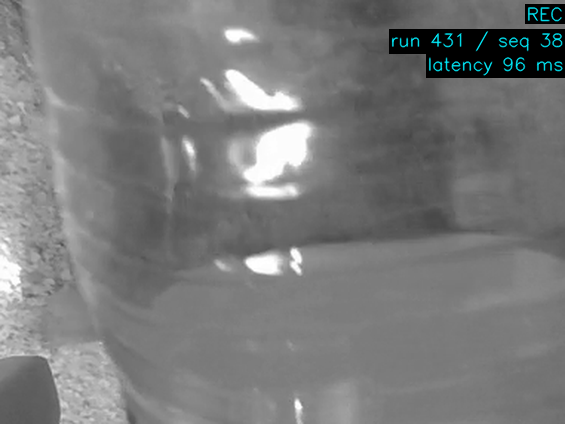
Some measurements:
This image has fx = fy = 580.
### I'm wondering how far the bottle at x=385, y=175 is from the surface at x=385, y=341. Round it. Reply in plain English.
I'd say 1 in.

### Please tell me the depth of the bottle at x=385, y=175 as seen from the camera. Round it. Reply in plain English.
About 4 in.

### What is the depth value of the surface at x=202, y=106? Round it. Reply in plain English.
The camera is 4 in from the surface at x=202, y=106.

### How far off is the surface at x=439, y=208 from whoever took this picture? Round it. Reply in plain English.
Looks like 4 in.

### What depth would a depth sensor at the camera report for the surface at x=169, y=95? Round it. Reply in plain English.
About 4 in from the camera.

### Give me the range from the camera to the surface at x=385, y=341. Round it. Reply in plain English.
I'd estimate 4 in.

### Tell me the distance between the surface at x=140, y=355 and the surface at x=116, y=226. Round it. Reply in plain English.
I'd say 1 in.

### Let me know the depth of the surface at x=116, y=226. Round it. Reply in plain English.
That's 4 in.

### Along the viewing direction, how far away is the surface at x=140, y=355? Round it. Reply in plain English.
4 in.

